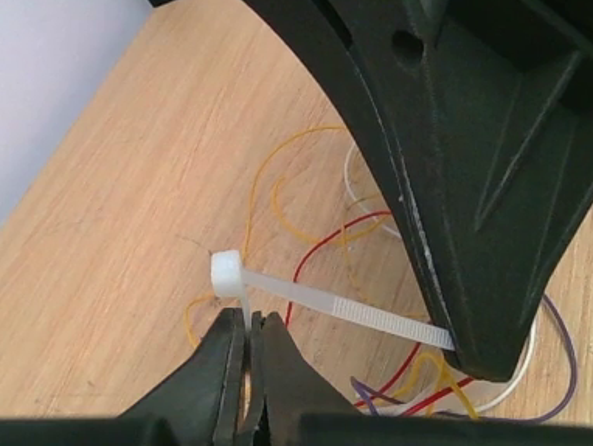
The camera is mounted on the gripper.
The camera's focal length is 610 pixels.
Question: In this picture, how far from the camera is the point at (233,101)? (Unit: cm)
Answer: 53.9 cm.

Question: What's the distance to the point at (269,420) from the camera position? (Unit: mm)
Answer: The depth is 78 mm.

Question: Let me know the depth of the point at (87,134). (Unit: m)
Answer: Maybe 0.657 m.

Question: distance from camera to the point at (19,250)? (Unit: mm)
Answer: 562 mm, roughly.

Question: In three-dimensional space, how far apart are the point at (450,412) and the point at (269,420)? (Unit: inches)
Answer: Estimated: 8.1 in.

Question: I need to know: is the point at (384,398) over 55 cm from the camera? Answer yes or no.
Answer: No.

